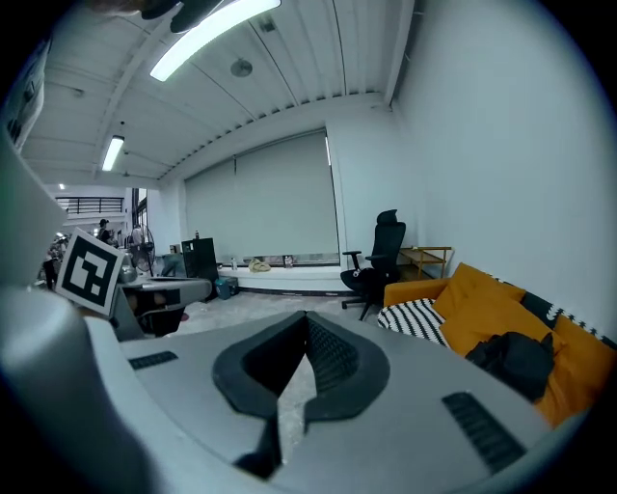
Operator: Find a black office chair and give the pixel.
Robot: column 381, row 256
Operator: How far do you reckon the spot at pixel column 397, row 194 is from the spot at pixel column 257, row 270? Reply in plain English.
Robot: approx 2.39 m
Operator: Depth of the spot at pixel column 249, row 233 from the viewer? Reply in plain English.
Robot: About 2.47 m from the camera.
